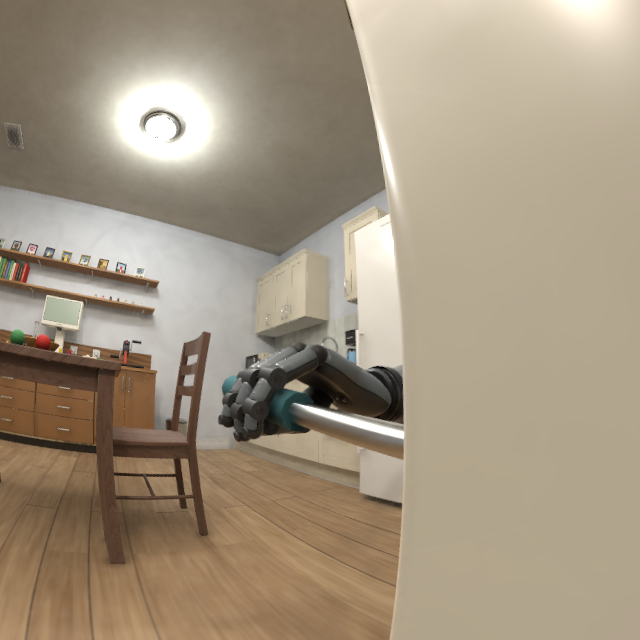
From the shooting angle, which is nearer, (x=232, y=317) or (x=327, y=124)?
(x=327, y=124)

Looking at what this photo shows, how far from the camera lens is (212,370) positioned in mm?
3476

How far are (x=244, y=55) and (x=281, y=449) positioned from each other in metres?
3.190

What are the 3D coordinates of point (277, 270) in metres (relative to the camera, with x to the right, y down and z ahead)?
(-0.532, -0.620, 3.727)

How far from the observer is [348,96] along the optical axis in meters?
1.814

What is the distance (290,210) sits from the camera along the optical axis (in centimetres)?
332.0

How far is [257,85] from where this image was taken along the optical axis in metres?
1.692

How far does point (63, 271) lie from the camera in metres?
2.485

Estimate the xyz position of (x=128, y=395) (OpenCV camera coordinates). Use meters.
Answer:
(-1.777, 0.701, 2.356)

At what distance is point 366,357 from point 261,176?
2058 mm

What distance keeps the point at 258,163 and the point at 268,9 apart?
4.972 feet

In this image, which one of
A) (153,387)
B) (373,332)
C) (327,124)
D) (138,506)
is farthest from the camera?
(153,387)

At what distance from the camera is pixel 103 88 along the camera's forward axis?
1397 mm

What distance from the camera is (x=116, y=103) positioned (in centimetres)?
157.8

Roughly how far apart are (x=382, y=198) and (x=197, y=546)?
3.185m

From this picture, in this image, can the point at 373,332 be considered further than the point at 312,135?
No

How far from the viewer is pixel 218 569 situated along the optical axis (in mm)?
784

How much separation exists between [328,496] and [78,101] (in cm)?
356.4

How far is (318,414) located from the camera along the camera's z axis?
183mm

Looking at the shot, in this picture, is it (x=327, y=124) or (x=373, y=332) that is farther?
(x=327, y=124)

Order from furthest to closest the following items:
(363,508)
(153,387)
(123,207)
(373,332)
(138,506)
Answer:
(123,207)
(153,387)
(373,332)
(363,508)
(138,506)

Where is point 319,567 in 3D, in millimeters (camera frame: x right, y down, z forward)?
(-2, 920, 860)

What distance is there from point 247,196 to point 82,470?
3013 mm
